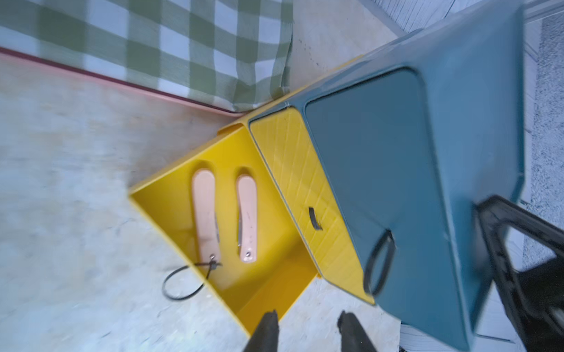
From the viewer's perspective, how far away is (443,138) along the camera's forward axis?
0.321 ft

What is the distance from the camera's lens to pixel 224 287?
27.6 centimetres

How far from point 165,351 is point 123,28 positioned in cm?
28.4

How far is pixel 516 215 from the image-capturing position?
0.398 feet

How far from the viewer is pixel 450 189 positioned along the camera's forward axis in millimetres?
104

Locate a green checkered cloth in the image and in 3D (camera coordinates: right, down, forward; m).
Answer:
[143,21], at (-0.118, -0.123, 0.217)

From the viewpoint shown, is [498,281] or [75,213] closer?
[498,281]

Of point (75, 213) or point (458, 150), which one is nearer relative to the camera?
point (458, 150)

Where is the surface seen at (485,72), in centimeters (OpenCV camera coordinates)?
(11.6, -5.5, 12.5)

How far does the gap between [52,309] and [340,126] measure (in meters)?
0.256

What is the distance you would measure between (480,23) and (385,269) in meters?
0.146

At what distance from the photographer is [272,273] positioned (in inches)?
12.26

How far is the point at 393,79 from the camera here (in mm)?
93

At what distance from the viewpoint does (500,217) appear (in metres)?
0.126

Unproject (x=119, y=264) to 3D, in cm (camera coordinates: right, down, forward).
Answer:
(-14.5, 7.6, 22.0)

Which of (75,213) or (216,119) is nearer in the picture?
(75,213)

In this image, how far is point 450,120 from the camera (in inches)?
3.95
